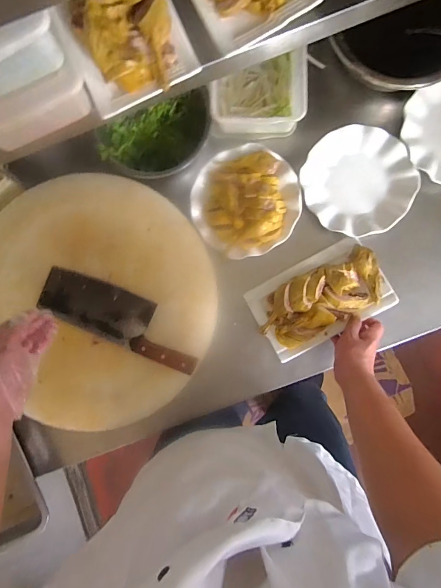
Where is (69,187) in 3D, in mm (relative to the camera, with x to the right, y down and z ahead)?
(-280, -198, 682)

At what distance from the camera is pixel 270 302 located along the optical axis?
0.706m

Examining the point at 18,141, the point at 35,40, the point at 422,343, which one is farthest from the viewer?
the point at 422,343

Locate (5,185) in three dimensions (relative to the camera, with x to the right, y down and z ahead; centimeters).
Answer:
(-39.7, -19.9, 67.9)

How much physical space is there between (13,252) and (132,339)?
0.277m

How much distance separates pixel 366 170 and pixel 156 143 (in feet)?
1.356

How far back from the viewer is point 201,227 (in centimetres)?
72.7

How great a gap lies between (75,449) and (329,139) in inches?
31.62

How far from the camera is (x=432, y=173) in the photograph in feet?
2.304

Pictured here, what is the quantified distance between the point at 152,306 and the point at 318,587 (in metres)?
0.478

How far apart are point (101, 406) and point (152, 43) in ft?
1.878

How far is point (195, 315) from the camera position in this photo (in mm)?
670

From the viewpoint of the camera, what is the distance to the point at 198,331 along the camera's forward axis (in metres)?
0.670

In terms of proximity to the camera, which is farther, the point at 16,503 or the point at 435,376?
the point at 435,376

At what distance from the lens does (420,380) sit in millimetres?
1553

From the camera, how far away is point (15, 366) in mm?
510

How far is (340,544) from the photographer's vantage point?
31.7cm

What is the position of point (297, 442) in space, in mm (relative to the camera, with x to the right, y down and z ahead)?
(134, 259, 638)

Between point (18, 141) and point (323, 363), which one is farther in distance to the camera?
point (323, 363)

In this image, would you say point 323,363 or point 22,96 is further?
point 323,363

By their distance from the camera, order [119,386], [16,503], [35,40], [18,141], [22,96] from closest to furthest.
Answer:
[35,40] → [22,96] → [18,141] → [119,386] → [16,503]

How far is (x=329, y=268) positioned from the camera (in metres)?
0.683

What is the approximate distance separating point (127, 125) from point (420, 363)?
1.440 metres
